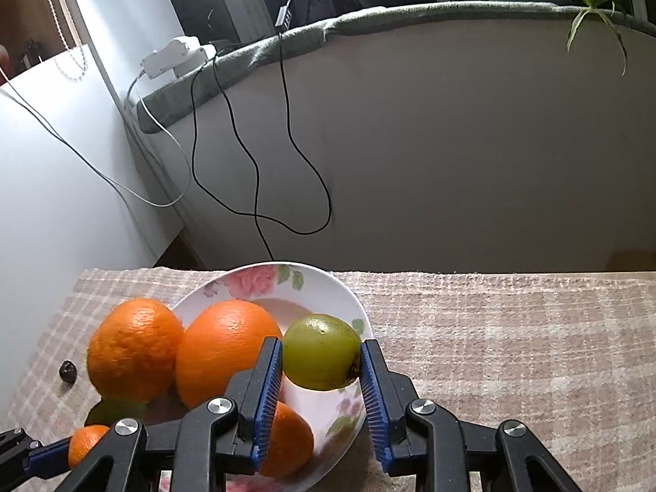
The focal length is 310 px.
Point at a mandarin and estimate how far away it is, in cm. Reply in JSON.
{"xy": [287, 438], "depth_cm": 11.7}
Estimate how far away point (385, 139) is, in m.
0.431
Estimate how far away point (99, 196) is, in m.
0.491
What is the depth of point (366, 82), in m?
0.373
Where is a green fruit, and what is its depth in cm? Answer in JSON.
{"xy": [320, 351], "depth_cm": 11.3}
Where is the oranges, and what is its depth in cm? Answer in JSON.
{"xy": [133, 349], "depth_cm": 14.4}
